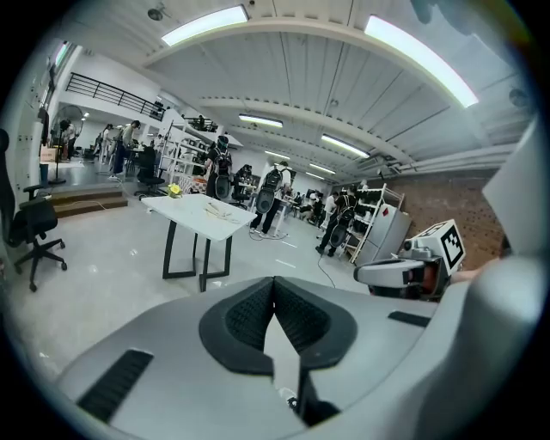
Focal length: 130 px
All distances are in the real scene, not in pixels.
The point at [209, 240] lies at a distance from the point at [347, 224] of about 2.61 m.
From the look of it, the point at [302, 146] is 4.26 m from the camera.
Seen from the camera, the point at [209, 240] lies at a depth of 0.82 m.
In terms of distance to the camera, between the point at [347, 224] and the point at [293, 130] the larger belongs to the point at [293, 130].
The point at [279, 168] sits 2.44 m from the camera.
